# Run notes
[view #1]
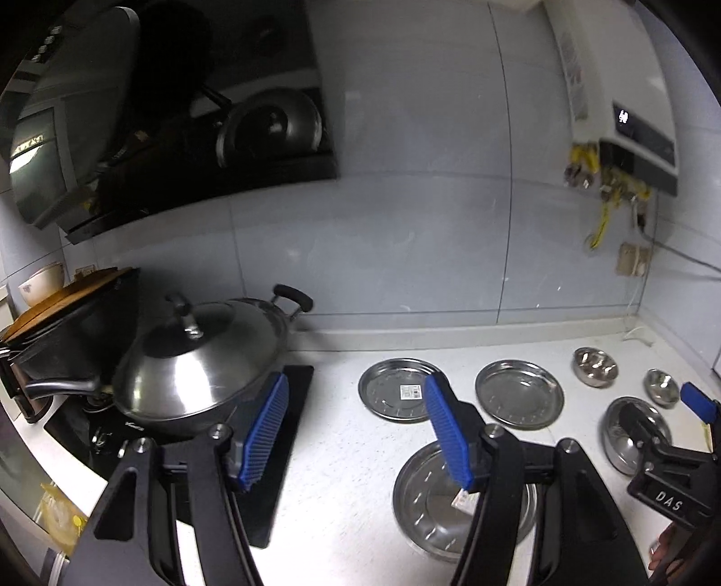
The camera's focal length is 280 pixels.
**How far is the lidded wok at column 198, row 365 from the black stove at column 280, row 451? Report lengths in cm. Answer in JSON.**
{"value_cm": 18.7}

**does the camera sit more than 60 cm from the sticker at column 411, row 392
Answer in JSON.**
{"value": false}

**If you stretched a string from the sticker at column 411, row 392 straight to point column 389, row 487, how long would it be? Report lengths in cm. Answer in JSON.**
{"value_cm": 19.0}

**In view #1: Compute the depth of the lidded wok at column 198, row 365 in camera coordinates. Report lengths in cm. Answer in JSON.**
{"value_cm": 29.7}

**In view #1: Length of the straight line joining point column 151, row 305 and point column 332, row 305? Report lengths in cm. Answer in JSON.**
{"value_cm": 53.5}

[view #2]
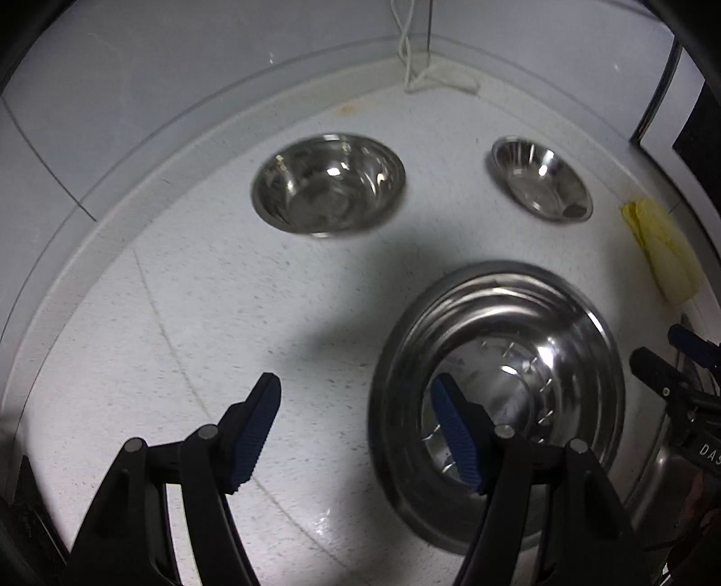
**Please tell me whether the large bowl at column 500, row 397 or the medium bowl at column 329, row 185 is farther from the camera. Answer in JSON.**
{"value": "medium bowl"}

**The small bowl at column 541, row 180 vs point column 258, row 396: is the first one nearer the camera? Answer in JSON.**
{"value": false}

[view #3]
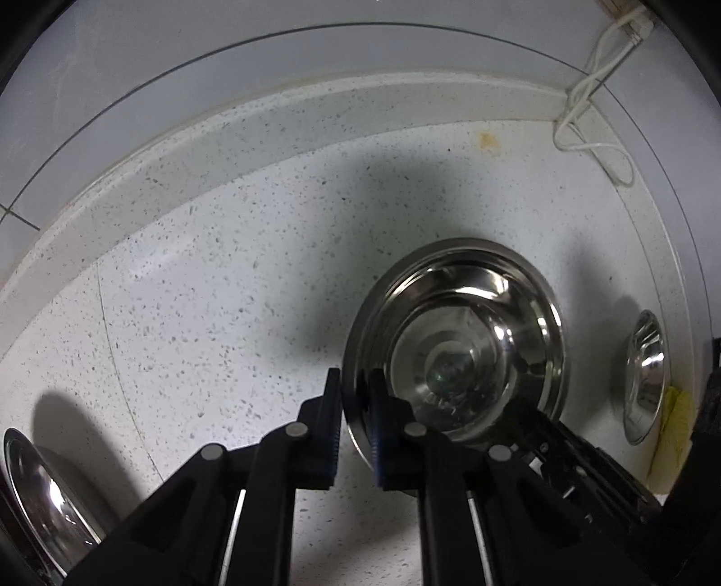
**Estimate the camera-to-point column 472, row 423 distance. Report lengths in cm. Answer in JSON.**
{"value_cm": 14.5}

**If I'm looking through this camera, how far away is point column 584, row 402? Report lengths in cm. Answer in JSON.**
{"value_cm": 16.8}

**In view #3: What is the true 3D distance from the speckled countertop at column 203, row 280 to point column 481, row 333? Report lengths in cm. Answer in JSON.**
{"value_cm": 16.6}

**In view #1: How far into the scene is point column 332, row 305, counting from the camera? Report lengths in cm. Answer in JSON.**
{"value_cm": 58.5}

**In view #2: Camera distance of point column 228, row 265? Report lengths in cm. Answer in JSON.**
{"value_cm": 21.7}

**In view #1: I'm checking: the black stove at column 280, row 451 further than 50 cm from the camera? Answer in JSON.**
{"value": false}

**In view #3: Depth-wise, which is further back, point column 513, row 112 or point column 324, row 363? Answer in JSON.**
{"value": "point column 513, row 112"}

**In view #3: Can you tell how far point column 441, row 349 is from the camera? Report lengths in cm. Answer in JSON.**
{"value_cm": 14.9}

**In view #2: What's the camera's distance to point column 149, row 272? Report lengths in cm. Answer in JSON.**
{"value_cm": 21.8}

